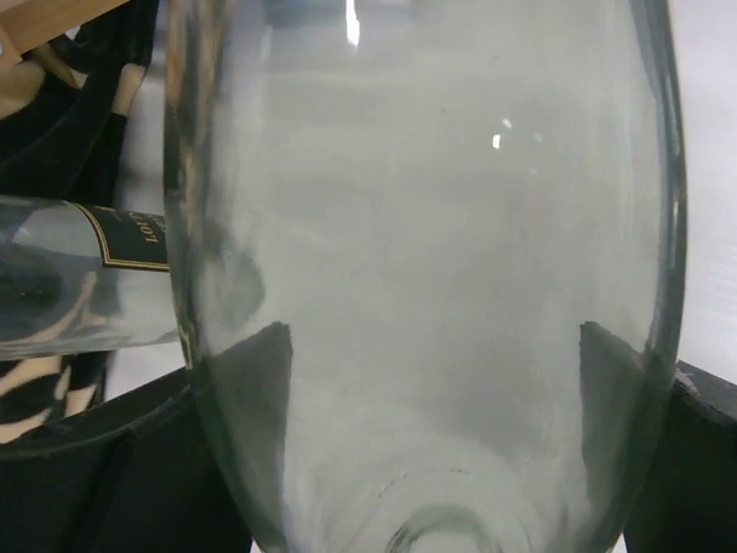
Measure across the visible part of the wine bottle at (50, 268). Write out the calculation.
True size ≈ 7.6 cm
Endpoints: (50, 200), (50, 353)
Size in pixels = 353 - 200 = 153 px
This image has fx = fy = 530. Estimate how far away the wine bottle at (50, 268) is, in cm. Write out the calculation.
Depth = focal length · true size / size in pixels = 530 · 7.6 / 153 = 26.3 cm
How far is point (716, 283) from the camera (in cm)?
26.3
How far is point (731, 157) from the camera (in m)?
0.263
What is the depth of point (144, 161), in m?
0.405
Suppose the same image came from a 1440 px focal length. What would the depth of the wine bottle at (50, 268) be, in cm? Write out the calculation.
Depth = focal length · true size / size in pixels = 1440 · 7.6 / 153 = 71.5 cm
